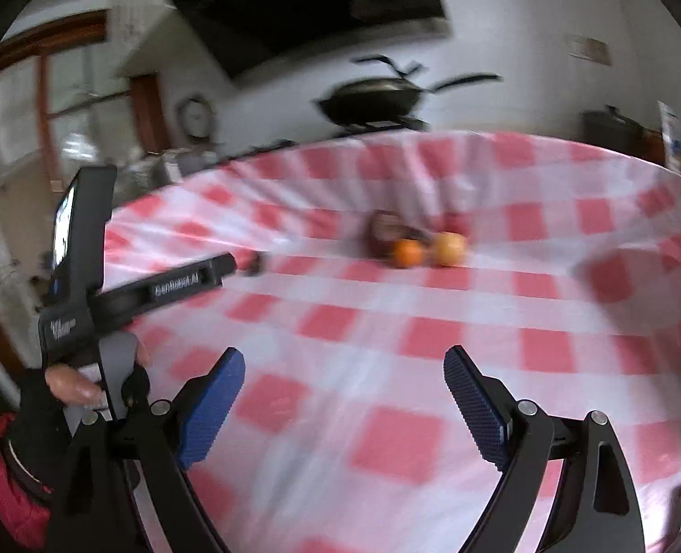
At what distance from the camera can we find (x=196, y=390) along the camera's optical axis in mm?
77

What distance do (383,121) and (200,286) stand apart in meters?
0.619

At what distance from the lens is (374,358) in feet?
0.805

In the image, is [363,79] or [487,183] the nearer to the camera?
[487,183]

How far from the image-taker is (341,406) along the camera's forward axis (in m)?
0.205

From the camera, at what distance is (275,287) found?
38.9cm

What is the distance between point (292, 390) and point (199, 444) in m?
0.169

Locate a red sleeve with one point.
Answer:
[13,488]

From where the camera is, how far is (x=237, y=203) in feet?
1.638

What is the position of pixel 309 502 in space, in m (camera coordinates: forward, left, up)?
(0.137, 0.021, -0.147)

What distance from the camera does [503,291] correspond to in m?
0.289

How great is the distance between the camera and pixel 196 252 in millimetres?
428

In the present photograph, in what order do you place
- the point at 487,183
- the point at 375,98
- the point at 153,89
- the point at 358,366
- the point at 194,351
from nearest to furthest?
1. the point at 358,366
2. the point at 194,351
3. the point at 487,183
4. the point at 375,98
5. the point at 153,89

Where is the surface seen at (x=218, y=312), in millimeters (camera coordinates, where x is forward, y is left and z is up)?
(355, 167, -49)

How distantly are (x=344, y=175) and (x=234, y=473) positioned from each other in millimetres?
410

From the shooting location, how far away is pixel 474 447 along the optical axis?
15.0 centimetres

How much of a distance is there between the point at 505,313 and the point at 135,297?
320 mm

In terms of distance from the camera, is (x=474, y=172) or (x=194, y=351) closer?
(x=194, y=351)
